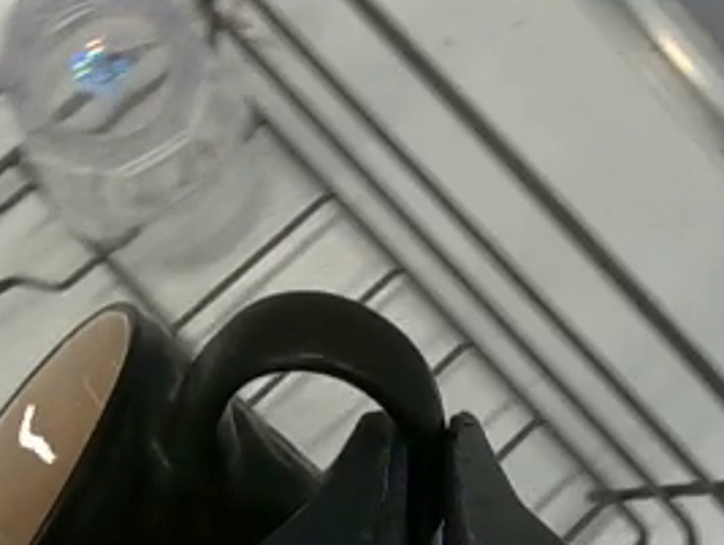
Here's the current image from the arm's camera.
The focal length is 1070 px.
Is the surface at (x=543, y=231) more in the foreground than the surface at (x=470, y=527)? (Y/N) N
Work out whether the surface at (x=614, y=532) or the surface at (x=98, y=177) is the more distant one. surface at (x=614, y=532)
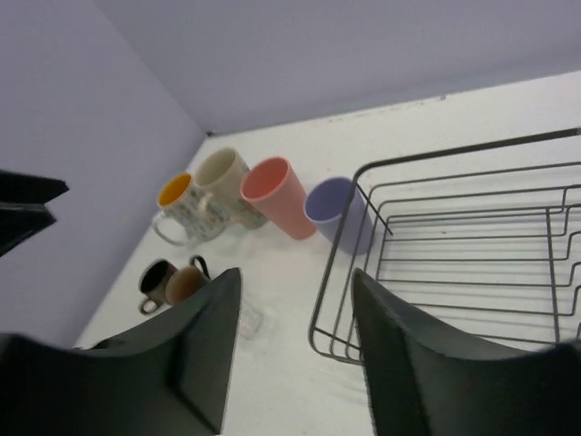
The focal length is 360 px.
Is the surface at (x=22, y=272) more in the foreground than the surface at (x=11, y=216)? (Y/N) N
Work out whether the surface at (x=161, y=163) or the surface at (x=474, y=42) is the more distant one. surface at (x=161, y=163)
